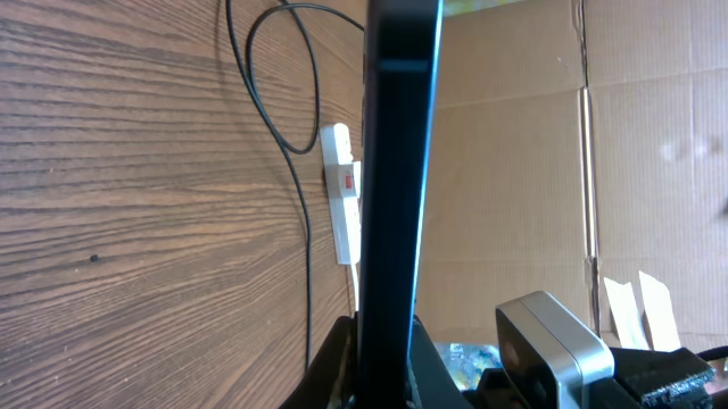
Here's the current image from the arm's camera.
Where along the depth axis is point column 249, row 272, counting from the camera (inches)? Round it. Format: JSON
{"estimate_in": 14}
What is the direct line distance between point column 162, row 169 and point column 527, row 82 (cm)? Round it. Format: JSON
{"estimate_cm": 81}
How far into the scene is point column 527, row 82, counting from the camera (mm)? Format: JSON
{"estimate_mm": 836}
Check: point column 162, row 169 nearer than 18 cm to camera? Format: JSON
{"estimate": false}
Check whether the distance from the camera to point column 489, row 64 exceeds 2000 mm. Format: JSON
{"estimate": false}
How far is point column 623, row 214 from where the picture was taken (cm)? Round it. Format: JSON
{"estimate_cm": 80}
